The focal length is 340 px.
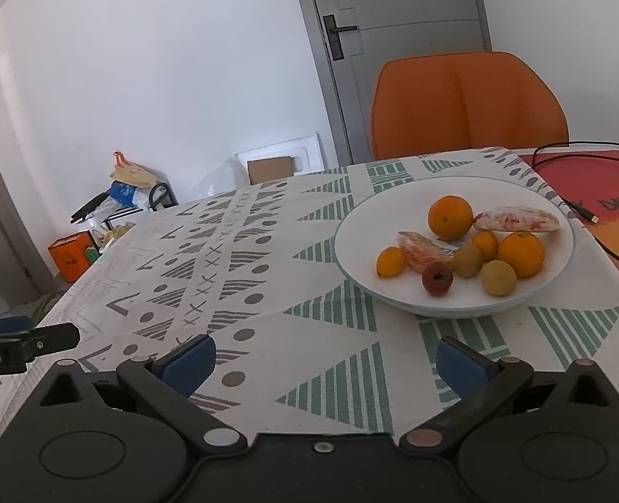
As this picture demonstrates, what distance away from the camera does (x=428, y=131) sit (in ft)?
2.295

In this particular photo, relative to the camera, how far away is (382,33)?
4.524 ft

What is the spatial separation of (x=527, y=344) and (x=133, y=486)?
0.766ft

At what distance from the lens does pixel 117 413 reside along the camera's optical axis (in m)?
0.058

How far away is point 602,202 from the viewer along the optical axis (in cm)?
30.4

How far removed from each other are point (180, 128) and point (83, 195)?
95.4cm

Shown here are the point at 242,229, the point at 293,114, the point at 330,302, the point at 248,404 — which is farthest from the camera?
the point at 293,114

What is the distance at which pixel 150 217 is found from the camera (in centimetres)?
61.8

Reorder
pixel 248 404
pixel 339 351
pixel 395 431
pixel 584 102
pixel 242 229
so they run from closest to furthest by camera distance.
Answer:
pixel 395 431 < pixel 248 404 < pixel 339 351 < pixel 242 229 < pixel 584 102

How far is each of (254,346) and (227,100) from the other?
1671 mm

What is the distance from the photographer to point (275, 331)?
10.67 inches

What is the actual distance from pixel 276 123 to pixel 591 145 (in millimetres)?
1487

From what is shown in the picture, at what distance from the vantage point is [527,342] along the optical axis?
19.4 centimetres

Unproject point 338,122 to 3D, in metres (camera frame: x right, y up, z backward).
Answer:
(0.142, 0.647, -1.643)

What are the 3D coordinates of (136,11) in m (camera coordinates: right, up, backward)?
(-0.967, 1.319, -1.380)

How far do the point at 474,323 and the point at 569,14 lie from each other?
1110mm

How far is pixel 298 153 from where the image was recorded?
173.8 cm

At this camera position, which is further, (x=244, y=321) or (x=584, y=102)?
(x=584, y=102)

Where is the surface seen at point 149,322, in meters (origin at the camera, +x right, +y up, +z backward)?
(-0.168, -0.073, -0.329)

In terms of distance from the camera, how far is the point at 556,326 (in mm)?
195

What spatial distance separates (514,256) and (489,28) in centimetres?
165.7

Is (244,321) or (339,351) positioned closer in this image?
(339,351)

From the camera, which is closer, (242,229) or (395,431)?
(395,431)
